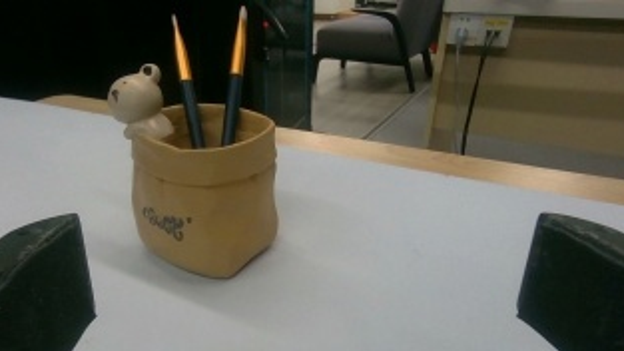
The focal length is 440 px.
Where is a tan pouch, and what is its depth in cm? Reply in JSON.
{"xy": [202, 190], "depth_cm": 21.1}
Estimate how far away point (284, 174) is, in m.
0.357
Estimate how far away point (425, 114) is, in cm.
274.5
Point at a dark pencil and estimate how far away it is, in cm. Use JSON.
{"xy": [188, 94], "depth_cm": 25.0}
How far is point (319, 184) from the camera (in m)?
0.342
